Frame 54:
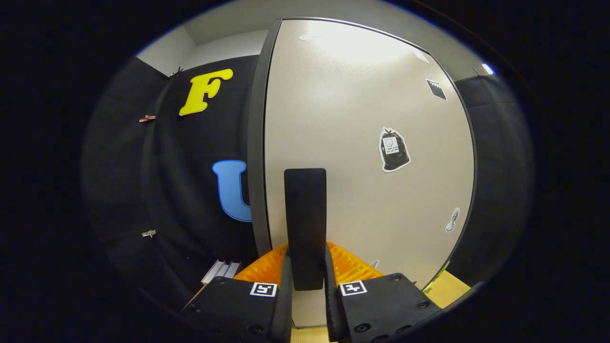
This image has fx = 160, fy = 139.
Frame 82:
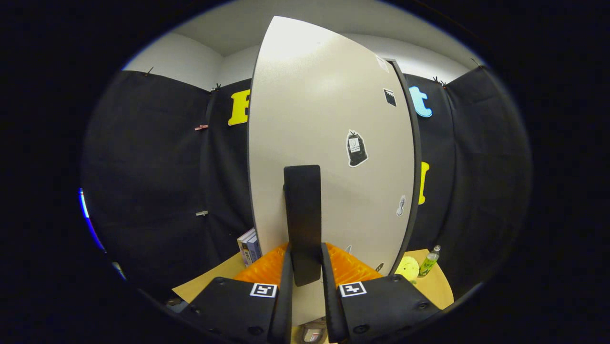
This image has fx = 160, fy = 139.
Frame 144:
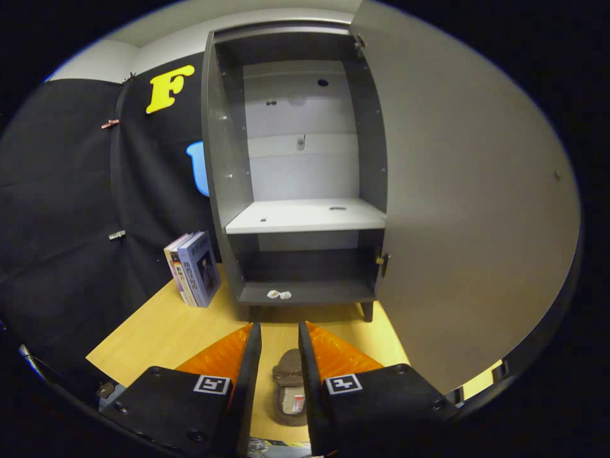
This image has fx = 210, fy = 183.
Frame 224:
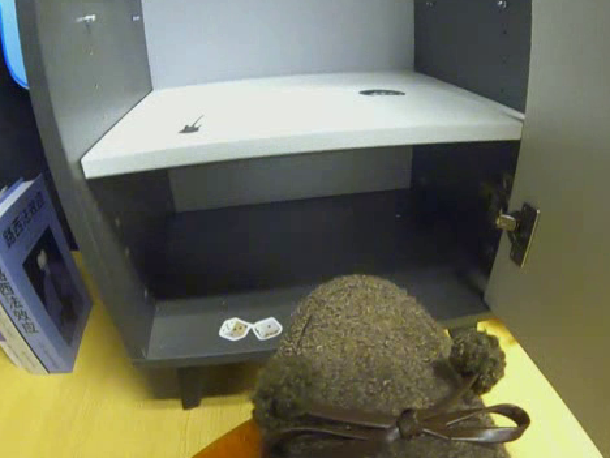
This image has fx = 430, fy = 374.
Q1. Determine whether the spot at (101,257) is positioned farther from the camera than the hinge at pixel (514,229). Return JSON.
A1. {"value": false}

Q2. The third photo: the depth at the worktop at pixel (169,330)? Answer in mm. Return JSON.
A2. {"value_mm": 431}

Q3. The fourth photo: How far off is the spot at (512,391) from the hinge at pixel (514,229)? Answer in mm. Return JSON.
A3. {"value_mm": 246}

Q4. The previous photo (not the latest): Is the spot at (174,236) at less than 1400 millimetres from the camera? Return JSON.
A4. {"value": true}

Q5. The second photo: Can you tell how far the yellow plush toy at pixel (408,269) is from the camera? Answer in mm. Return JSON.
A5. {"value_mm": 449}

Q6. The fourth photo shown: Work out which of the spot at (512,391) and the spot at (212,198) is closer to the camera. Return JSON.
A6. {"value": "spot at (512,391)"}

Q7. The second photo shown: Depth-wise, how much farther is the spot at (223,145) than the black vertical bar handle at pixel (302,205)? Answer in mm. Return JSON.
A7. {"value_mm": 766}

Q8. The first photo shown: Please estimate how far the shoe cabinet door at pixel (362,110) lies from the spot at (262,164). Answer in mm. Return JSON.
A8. {"value_mm": 123}

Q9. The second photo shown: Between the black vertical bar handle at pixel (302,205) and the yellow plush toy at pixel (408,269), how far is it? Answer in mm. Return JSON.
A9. {"value_mm": 681}

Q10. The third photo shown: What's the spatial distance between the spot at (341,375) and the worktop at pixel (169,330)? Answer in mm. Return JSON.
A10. {"value_mm": 594}

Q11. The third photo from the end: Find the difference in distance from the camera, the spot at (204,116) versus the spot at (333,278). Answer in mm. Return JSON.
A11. {"value_mm": 809}

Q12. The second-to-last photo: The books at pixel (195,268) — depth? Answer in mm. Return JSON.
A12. {"value_mm": 525}

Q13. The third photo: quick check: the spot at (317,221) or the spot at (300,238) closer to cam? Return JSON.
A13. {"value": "spot at (317,221)"}

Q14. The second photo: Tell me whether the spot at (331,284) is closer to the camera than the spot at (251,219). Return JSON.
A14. {"value": true}

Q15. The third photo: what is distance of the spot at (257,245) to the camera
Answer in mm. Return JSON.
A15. {"value_mm": 682}

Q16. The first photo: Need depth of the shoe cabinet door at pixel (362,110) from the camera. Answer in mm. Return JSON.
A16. {"value_mm": 146}

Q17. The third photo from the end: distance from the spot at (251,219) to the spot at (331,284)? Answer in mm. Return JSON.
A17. {"value_mm": 920}

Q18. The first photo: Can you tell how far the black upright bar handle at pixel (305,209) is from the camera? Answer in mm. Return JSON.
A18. {"value_mm": 108}

